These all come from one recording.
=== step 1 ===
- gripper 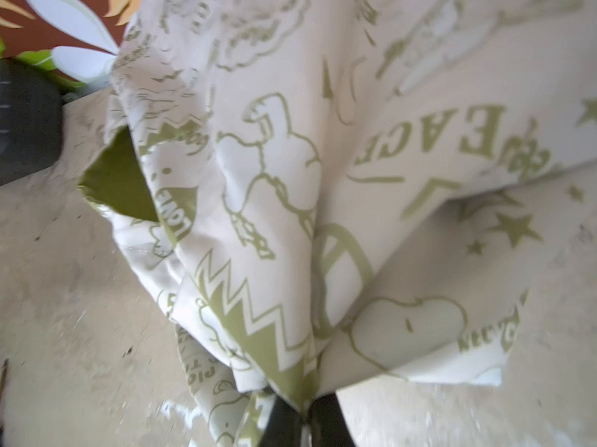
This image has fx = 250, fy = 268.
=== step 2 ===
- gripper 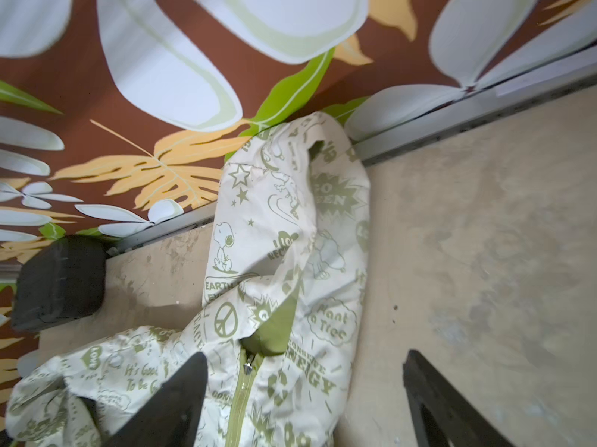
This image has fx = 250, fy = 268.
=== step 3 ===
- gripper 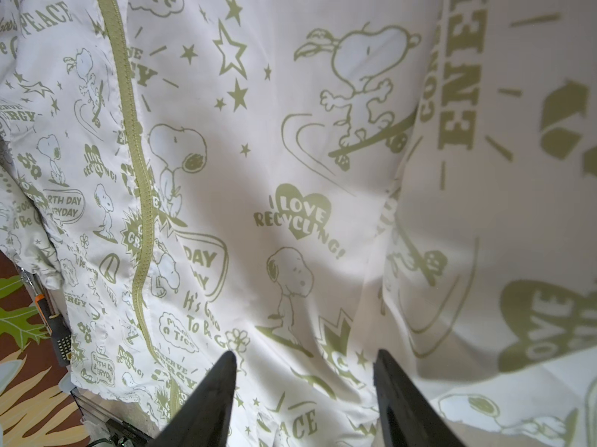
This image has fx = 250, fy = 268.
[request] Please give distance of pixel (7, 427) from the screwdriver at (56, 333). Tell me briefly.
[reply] I get 0.30 meters.
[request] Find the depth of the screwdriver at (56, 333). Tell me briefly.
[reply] Approximately 0.48 meters.
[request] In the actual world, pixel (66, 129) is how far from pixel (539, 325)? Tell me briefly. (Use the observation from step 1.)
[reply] Approximately 0.61 meters.
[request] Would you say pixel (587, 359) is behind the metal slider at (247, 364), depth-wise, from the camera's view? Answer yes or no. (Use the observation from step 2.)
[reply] no
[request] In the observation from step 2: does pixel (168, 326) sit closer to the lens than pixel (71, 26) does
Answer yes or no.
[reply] no
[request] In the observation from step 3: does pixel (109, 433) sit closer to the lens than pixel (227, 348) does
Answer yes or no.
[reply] no
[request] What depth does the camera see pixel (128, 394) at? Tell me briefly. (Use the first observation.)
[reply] 0.31 meters, roughly.
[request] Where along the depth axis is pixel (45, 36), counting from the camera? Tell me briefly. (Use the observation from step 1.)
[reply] Approximately 0.34 meters.
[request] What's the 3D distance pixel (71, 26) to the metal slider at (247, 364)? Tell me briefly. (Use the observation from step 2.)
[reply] That's roughly 0.28 meters.
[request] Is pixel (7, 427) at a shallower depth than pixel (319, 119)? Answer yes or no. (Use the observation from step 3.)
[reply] no
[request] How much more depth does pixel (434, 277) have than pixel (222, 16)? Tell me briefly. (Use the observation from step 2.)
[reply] 0.06 meters farther.
